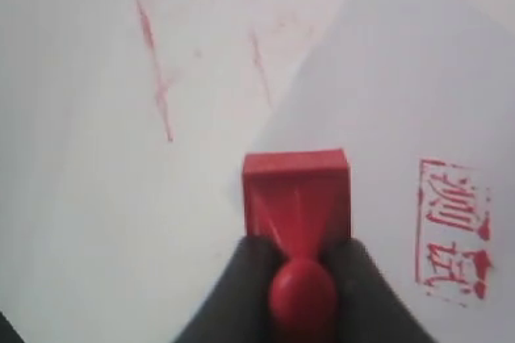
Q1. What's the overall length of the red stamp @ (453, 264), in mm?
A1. I'd guess 38 mm.

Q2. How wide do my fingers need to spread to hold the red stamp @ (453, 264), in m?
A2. Something like 0.019 m.

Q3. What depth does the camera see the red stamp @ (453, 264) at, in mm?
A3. 176 mm from the camera.

